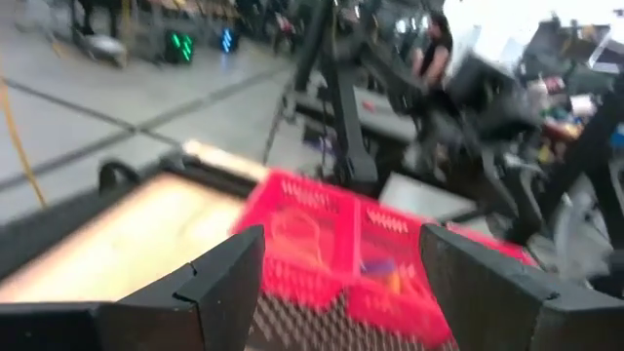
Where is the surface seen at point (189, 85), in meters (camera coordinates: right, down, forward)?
(-1.548, -1.156, 3.898)

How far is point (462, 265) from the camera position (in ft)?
0.266

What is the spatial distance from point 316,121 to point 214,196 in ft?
1.669

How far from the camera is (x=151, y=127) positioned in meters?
2.653

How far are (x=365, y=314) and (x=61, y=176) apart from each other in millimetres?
2109

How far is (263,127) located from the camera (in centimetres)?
349.4

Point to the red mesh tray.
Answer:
[322,229]

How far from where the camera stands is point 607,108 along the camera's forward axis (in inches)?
19.94

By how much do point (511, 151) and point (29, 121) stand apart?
2844 millimetres

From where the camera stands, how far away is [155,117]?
2.835 meters

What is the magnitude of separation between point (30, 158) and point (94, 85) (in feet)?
4.913

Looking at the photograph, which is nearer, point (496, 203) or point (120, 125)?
point (496, 203)

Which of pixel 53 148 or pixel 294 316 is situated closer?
pixel 294 316

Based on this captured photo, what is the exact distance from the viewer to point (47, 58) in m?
3.198

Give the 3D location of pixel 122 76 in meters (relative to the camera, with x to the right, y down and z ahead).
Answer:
(-2.101, -1.116, 3.421)

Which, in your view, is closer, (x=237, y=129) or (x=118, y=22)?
(x=237, y=129)

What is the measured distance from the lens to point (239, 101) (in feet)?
12.959

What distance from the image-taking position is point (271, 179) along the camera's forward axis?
1.220ft
